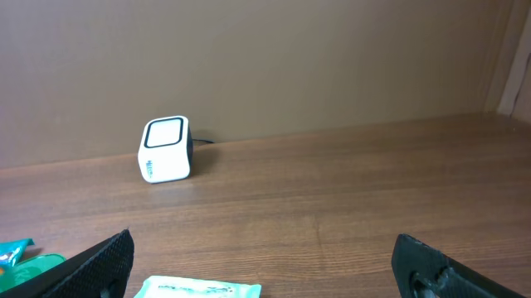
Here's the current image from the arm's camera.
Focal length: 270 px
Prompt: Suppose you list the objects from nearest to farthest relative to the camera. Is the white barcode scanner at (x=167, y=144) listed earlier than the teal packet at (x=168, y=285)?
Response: no

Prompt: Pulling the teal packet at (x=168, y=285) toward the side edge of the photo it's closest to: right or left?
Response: left

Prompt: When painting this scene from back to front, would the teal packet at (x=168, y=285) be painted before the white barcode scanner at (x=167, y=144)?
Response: no

